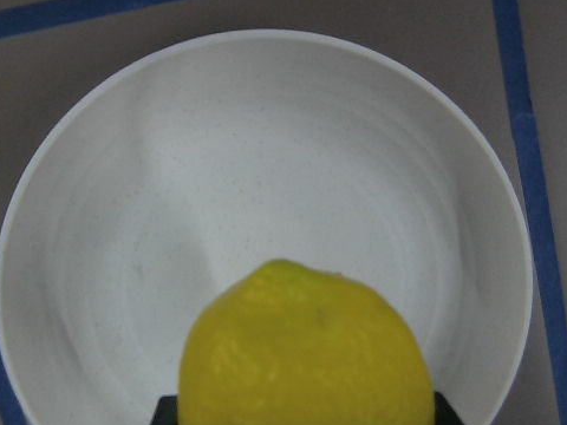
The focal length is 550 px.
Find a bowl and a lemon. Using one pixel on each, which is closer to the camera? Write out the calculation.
Bowl: at (241, 149), depth: about 21.3 cm
Lemon: at (307, 397), depth: about 12.5 cm
Depths: 12.5 < 21.3
Closer: lemon
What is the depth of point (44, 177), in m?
0.19
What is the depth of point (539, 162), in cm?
22.4
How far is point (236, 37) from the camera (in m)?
0.18
